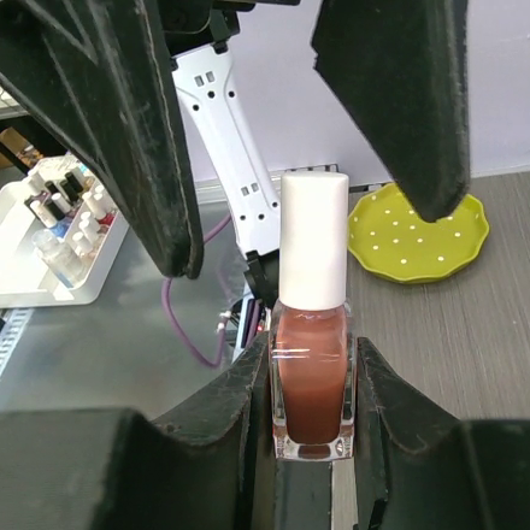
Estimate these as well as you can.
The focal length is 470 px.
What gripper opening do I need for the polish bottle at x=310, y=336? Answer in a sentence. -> The physical width of the polish bottle at x=310, y=336 comes out to 1.8 cm.
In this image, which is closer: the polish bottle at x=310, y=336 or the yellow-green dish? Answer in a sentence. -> Between the polish bottle at x=310, y=336 and the yellow-green dish, the one that comes first in depth is the polish bottle.
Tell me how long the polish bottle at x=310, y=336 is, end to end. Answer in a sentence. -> The real-world length of the polish bottle at x=310, y=336 comes to approximately 6.8 cm.
